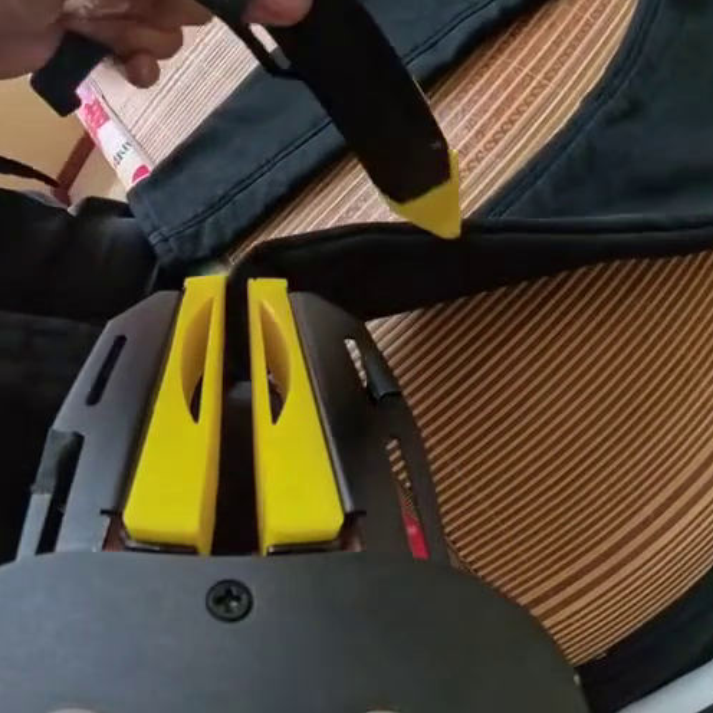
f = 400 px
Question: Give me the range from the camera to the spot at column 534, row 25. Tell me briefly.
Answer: Looking through the camera, the spot at column 534, row 25 is about 17.7cm away.

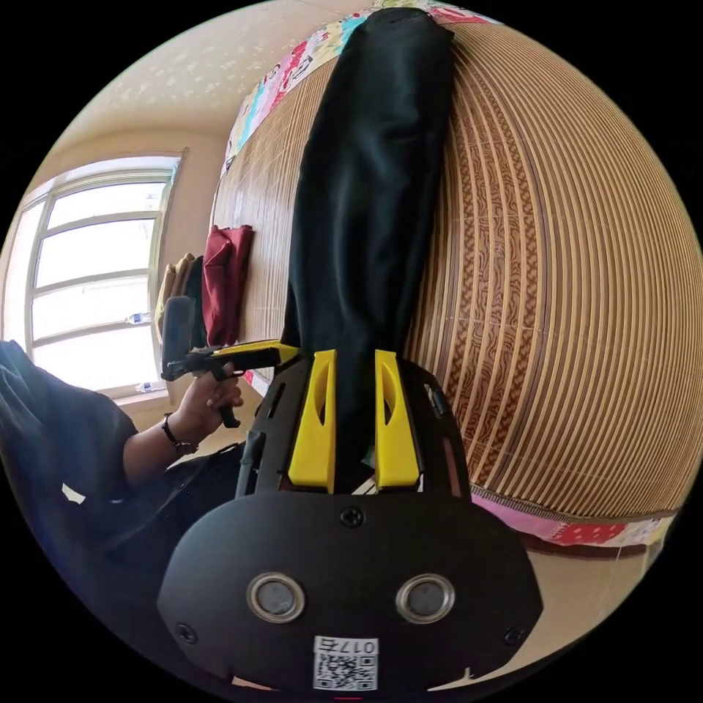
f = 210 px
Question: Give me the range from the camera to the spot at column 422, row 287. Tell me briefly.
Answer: Looking through the camera, the spot at column 422, row 287 is about 18.8cm away.

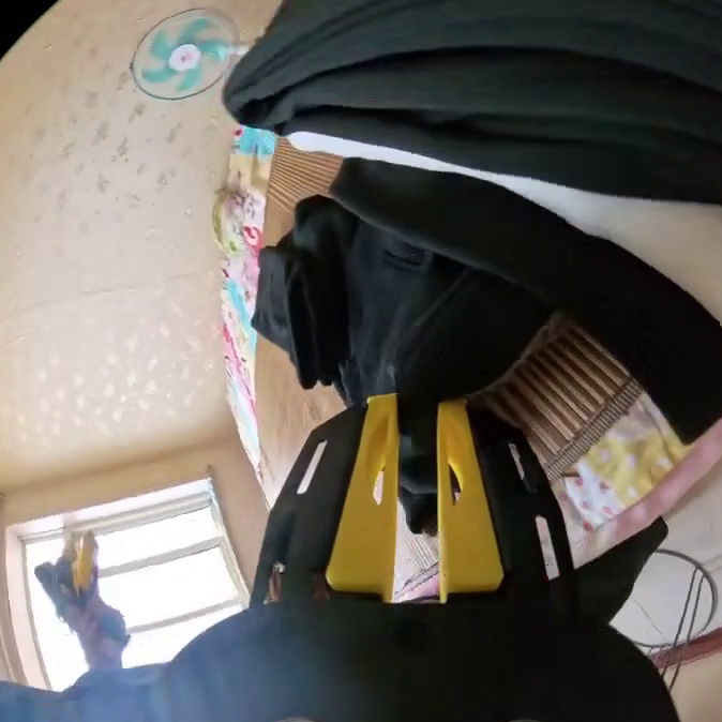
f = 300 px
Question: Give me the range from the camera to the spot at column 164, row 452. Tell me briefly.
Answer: Looking through the camera, the spot at column 164, row 452 is about 184.8cm away.

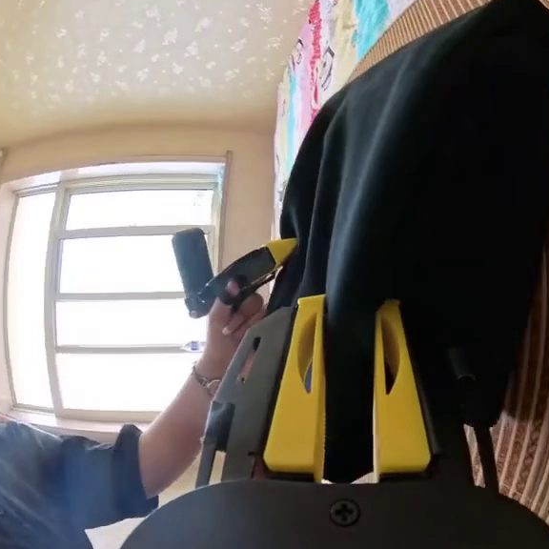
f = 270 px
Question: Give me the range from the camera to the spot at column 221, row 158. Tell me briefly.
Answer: Looking through the camera, the spot at column 221, row 158 is about 164.7cm away.

